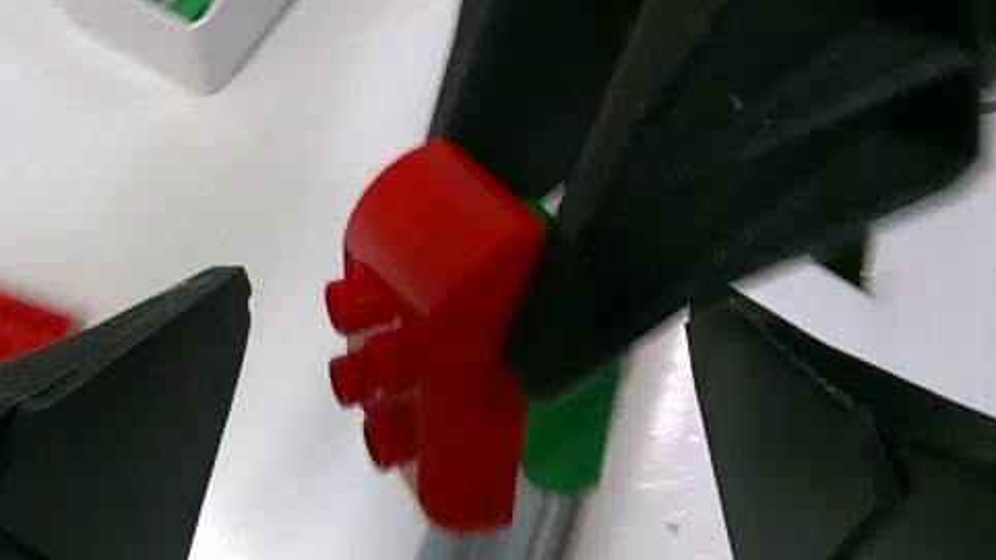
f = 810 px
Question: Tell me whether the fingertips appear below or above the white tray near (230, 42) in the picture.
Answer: below

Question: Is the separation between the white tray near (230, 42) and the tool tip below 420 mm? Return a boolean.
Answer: true

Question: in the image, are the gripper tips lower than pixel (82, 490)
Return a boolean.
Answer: false

